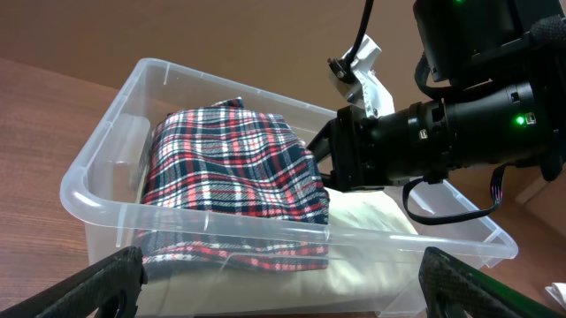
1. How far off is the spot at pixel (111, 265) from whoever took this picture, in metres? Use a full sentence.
Relative to the camera, the spot at pixel (111, 265) sits at a depth of 0.08 m.
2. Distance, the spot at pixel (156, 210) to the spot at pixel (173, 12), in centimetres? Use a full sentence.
The distance separating the spot at pixel (156, 210) and the spot at pixel (173, 12) is roughly 45 cm.
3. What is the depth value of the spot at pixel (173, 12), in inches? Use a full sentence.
The distance from the camera to the spot at pixel (173, 12) is 19 in.
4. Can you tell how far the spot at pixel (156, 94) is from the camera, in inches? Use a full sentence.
Seen from the camera, the spot at pixel (156, 94) lies at a depth of 14 in.
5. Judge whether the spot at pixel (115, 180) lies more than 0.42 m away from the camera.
no
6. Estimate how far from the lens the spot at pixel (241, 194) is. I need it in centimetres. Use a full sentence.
Measured from the camera, the spot at pixel (241, 194) is 24 cm away.
